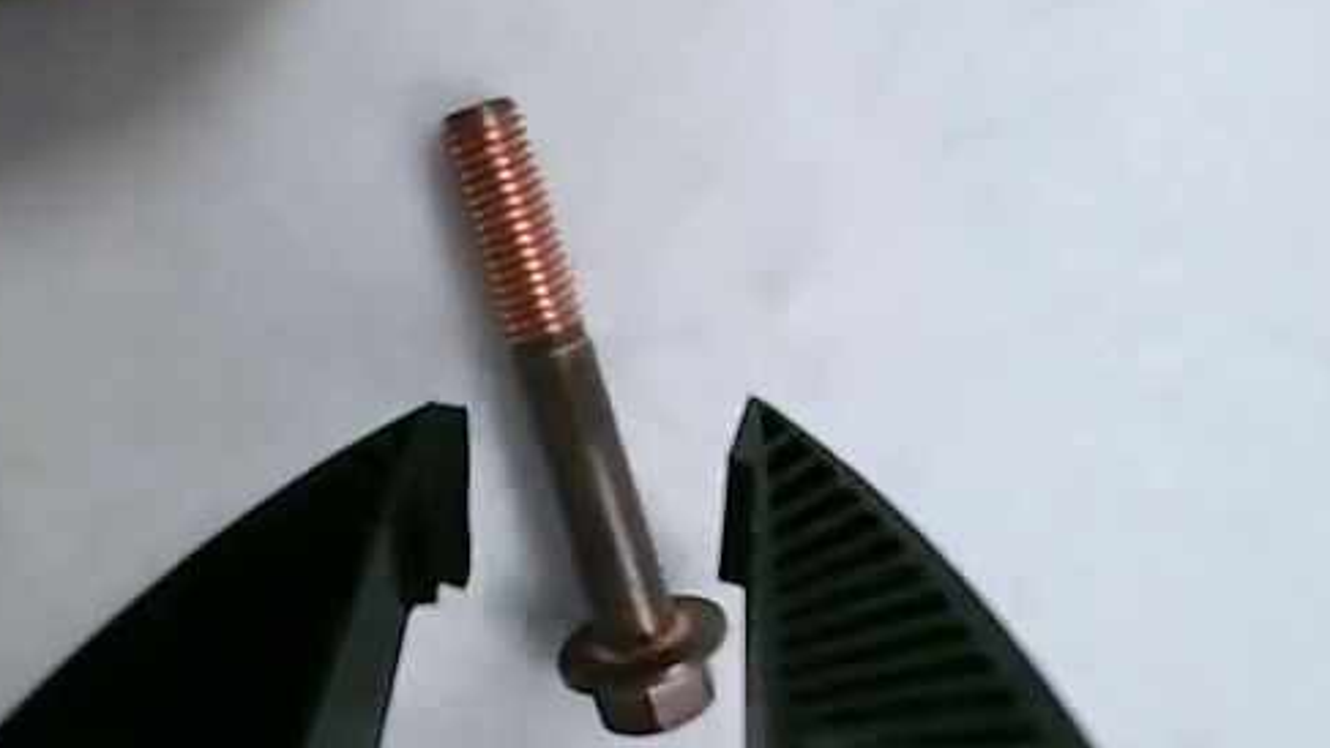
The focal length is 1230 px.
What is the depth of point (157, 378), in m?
0.149
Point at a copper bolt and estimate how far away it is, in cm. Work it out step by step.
Location: (569, 410)
Opposite edges: (526, 126), (662, 733)
Apparent size = √((662 - 526)² + (733 - 126)²) = 622 px
True size ≈ 7.4 cm
Depth = focal length · true size / apparent size = 1230 · 7.4 / 622 = 14.6 cm
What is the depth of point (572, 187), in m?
0.150
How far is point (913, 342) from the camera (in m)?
0.156
